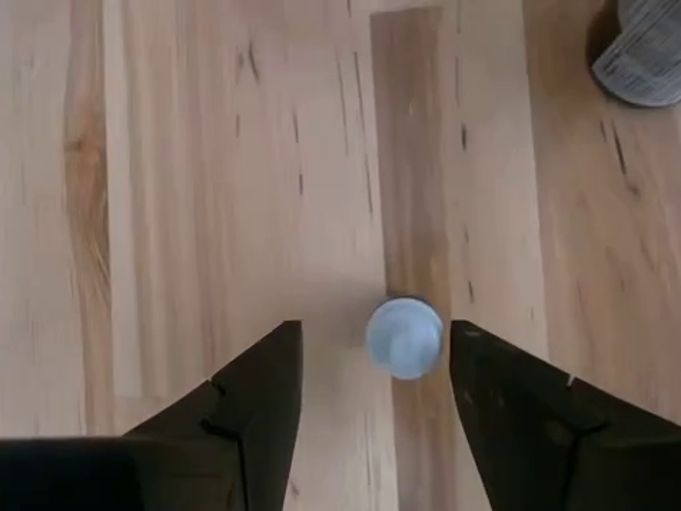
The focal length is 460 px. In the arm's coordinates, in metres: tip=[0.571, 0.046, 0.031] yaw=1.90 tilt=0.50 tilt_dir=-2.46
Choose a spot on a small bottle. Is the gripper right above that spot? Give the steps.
Small bottle: at (407, 324)
Spot straight below the gripper: (384, 335)
Offset right in the image ≈ 0.005 m
Offset up in the image ≈ 0.002 m
Image right, in the arm's axes = (cos(yaw), sin(yaw)) = (cos(1.90), sin(1.90)) = (-0.323, 0.946)
Image up, in the arm's axes = (-sin(yaw), cos(yaw)) = (-0.946, -0.323)
Move = offset right × image right + offset up × image up = 0.005 × (-0.323, 0.946) + 0.002 × (-0.946, -0.323) = (-0.004, 0.004) m
Target = tip + move = (0.571, 0.046) + (-0.004, 0.004) = (0.567, 0.050) m
Length of the move = √((-0.004)² + 0.004²) = 0.006 m
Lined up (within 0.02 m)? 0.006 < 0.02, so yes
